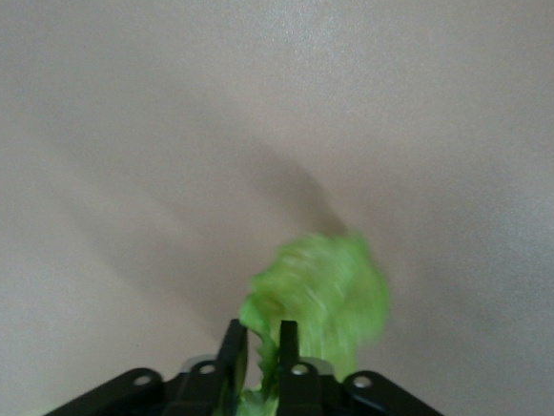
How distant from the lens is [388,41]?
183mm

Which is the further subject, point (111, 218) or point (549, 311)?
point (111, 218)

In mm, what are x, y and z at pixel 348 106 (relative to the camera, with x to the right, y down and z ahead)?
(38, -53, 194)

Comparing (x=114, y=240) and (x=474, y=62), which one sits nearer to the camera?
(x=474, y=62)

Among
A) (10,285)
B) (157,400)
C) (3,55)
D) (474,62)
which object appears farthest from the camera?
(10,285)

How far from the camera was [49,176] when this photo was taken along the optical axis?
0.246 m

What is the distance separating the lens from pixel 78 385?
286 millimetres

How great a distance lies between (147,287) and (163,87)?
13.0cm

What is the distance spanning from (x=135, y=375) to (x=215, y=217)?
0.124 meters

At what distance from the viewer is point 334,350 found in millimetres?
184

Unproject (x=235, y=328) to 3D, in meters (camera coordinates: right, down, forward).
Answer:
(-0.017, 0.050, 0.151)

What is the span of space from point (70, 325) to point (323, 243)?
20.4 centimetres

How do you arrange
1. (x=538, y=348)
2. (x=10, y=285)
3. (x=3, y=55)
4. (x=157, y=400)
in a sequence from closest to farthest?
(x=157, y=400), (x=538, y=348), (x=3, y=55), (x=10, y=285)

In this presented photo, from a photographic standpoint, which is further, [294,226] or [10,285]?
[10,285]

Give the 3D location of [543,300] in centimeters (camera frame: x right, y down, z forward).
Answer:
(14.4, 5.0, 19.4)

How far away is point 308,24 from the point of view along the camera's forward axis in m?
0.189

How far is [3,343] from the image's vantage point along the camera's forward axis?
0.963 ft

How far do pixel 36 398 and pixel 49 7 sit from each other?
0.291m

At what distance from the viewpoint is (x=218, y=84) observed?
0.207m

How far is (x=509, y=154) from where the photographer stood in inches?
7.16

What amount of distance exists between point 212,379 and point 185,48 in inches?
6.77

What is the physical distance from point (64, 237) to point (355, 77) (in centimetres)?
21.6

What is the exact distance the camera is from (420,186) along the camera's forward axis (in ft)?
0.639
